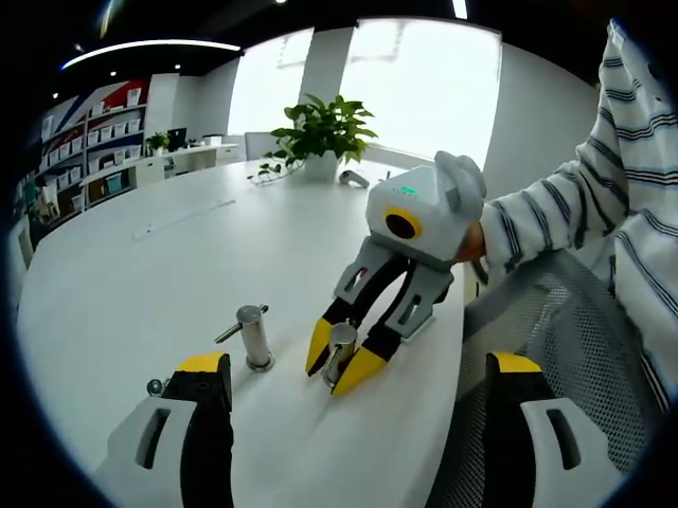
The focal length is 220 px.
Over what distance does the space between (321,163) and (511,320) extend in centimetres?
80.8

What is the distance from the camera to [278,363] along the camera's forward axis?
185mm

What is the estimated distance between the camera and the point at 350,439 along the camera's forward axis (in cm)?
13.3

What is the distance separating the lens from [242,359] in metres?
0.178

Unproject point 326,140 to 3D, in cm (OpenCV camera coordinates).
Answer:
(-10.2, -44.6, 75.3)

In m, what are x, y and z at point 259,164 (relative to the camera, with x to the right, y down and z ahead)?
(-0.524, -0.521, 1.079)

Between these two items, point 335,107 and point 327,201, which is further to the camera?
point 335,107

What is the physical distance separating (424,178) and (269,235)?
32.5 centimetres

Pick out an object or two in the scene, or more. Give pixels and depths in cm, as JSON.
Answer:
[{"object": "potted plant", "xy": [318, 132], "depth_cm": 76.0}]

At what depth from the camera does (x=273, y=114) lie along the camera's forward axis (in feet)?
9.287

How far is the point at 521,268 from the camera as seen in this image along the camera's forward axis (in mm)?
233

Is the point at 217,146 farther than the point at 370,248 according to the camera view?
Yes

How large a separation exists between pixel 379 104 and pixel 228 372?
278.6cm

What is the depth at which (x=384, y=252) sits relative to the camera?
0.194 meters

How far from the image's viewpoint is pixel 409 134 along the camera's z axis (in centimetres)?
217.7

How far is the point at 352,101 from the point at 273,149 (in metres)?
1.127

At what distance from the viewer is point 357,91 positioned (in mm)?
2163
